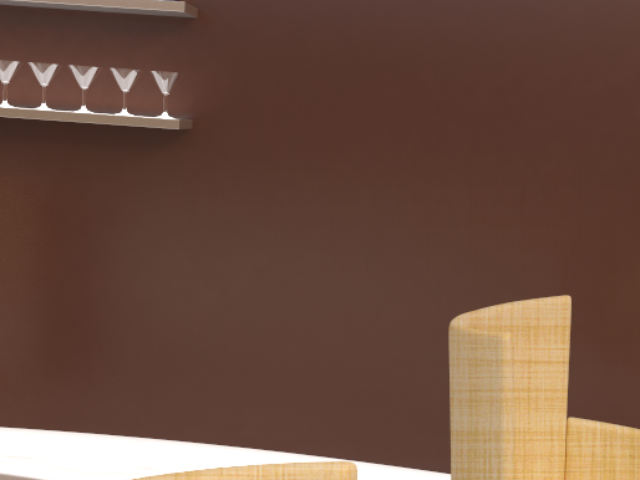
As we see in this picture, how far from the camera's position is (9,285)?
446cm

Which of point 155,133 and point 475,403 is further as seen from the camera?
point 155,133

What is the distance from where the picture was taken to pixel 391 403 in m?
4.35

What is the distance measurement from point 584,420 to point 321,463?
178 cm

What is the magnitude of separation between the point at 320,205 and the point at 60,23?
1231mm

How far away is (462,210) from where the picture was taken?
13.8 ft

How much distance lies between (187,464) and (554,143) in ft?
6.42

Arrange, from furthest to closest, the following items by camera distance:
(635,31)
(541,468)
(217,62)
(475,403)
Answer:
(217,62)
(635,31)
(541,468)
(475,403)

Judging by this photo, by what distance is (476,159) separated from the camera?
4.19 m

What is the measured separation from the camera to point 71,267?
4449mm

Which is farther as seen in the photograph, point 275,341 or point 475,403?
point 275,341

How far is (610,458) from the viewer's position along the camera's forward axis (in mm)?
3033

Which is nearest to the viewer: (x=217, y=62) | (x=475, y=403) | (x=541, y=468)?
(x=475, y=403)

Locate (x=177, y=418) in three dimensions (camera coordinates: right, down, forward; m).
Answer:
(-0.59, 0.73, 4.50)

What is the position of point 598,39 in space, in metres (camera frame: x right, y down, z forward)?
(1.00, -0.72, 4.03)

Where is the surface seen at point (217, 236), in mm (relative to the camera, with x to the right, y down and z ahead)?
(-408, -11, 4395)

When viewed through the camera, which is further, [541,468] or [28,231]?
[28,231]

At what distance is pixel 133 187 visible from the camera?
4403 millimetres

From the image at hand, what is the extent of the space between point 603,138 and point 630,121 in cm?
11

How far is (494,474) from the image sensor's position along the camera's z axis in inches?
99.1

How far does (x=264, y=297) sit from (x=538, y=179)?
1.16 meters

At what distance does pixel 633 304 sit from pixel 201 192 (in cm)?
171

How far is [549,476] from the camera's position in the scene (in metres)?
3.06
